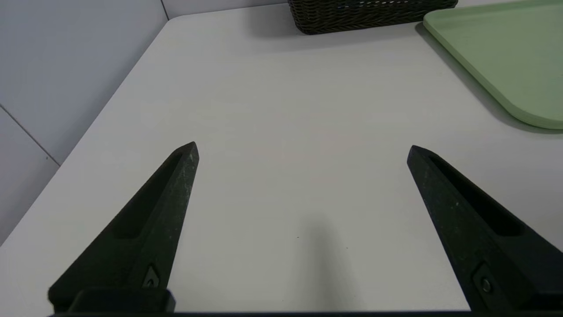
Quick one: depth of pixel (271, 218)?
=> Approx. 20.9 centimeters
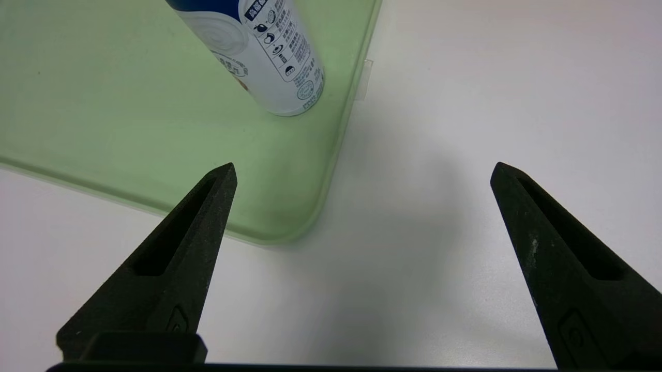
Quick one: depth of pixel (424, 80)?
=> Approx. 21.8 centimeters
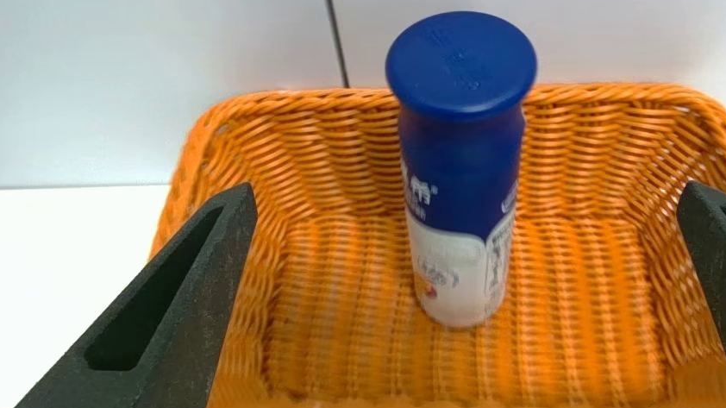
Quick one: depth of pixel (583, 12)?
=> Approx. 28.3 centimeters
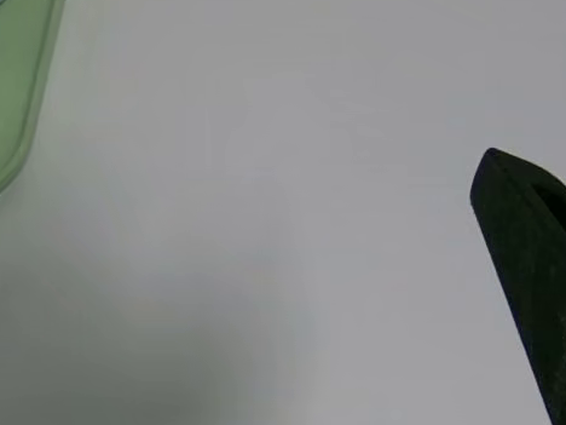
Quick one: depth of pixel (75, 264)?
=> Approx. 27.4 centimeters
